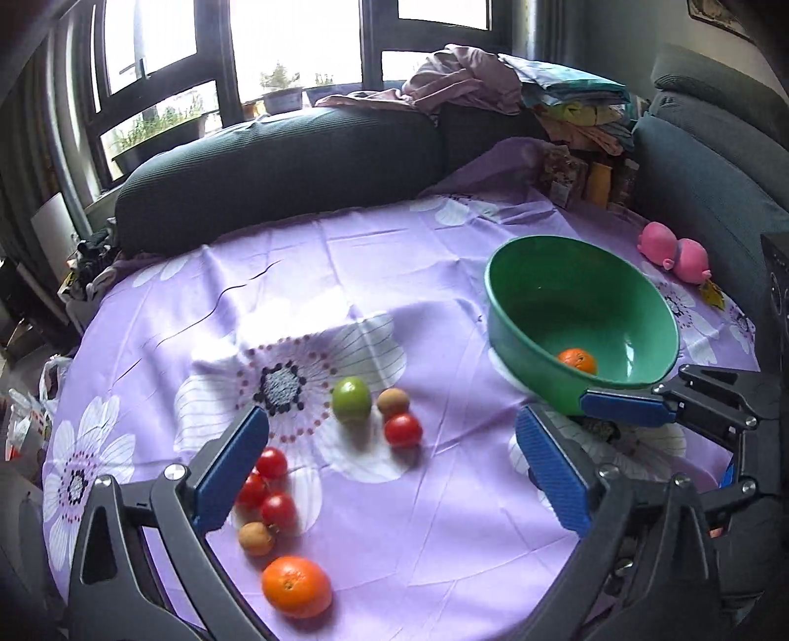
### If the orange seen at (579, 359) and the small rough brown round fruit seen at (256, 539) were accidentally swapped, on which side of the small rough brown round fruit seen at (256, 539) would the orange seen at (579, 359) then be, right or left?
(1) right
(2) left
(2)

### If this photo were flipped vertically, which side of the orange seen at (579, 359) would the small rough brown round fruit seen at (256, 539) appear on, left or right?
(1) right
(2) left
(2)

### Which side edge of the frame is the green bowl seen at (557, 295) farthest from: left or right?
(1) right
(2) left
(2)

